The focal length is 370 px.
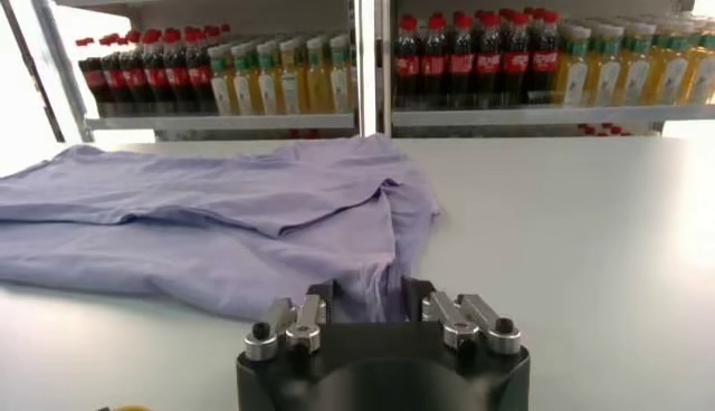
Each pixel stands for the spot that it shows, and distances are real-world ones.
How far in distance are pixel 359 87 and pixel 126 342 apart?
805 mm

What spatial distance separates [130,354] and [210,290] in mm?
63

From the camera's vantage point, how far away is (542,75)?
0.962m

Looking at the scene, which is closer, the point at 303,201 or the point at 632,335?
the point at 632,335

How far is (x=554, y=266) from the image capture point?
272 mm

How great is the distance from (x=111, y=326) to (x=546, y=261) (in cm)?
30.7

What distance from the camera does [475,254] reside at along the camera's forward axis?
291mm

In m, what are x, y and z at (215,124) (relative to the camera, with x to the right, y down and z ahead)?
(-0.448, -0.261, 1.128)

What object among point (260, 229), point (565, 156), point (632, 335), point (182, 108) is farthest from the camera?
point (182, 108)

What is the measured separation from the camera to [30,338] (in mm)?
235

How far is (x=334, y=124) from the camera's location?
3.495 ft

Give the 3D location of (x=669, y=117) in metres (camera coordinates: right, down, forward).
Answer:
(0.785, -0.235, 0.936)

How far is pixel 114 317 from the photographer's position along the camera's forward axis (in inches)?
9.75

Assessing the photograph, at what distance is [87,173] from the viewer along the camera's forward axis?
1.577 feet

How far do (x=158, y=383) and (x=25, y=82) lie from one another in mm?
2491

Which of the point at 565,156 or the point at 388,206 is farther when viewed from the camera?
the point at 565,156

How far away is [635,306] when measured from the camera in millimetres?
231

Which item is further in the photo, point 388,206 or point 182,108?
point 182,108

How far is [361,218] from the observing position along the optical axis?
316 mm

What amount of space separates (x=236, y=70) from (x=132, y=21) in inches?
26.38

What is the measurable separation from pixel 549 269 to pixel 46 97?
141.9cm

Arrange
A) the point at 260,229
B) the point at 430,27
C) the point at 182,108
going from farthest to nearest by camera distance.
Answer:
the point at 182,108, the point at 430,27, the point at 260,229

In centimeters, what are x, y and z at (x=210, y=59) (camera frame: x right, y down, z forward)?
(-43.9, -43.7, 107.2)
